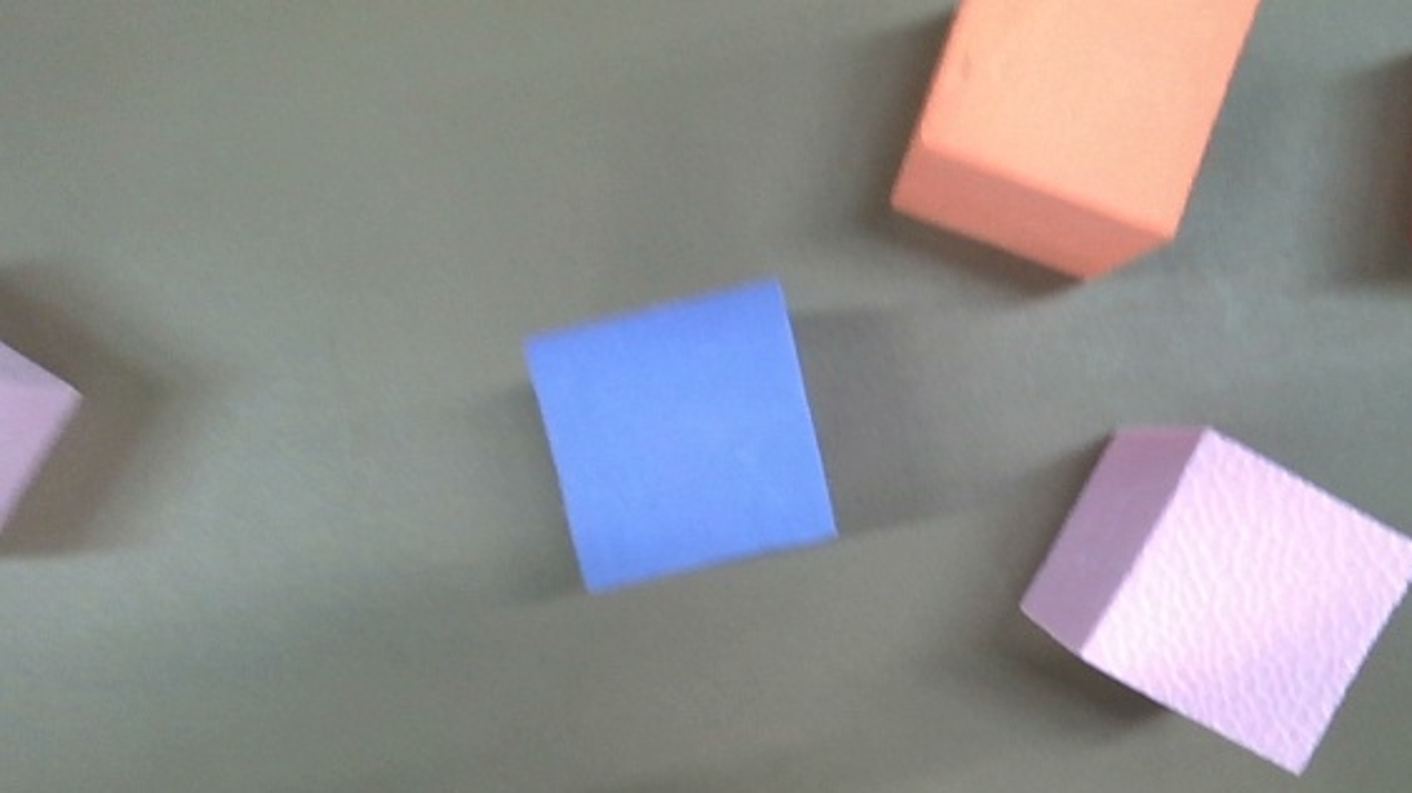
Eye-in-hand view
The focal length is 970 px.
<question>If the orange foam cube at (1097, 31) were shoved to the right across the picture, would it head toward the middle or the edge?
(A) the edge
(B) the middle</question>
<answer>A</answer>
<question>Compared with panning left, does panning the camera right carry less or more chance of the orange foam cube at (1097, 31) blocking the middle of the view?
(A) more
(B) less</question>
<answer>A</answer>
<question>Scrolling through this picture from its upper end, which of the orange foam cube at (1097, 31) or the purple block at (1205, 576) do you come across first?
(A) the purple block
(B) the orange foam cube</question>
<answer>B</answer>
